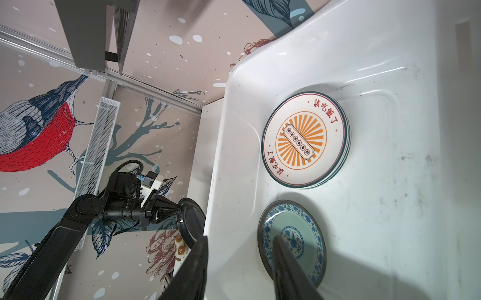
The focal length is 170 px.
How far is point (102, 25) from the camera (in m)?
0.178
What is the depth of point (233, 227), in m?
0.350
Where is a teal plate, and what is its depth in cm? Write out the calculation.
Location: (286, 220)
Edge pixels: (257, 234), (325, 248)
Apparent span = sqrt((325 - 257)**2 + (248 - 234)**2) = 69 px
True span ~ 14.4 cm
Distance from the camera = focal length * true span / apparent span = 170 * 14.4 / 69 = 35.5 cm
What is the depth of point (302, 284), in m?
0.062
